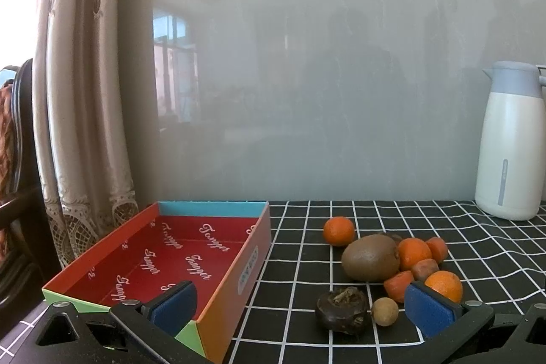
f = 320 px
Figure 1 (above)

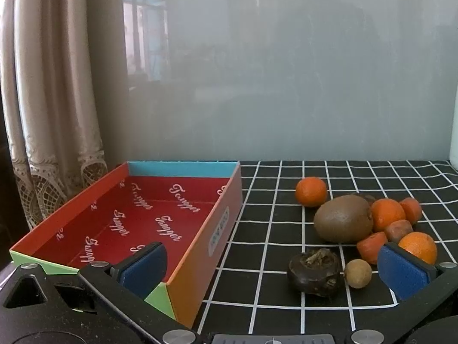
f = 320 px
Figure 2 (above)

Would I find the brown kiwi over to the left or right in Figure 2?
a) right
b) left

a

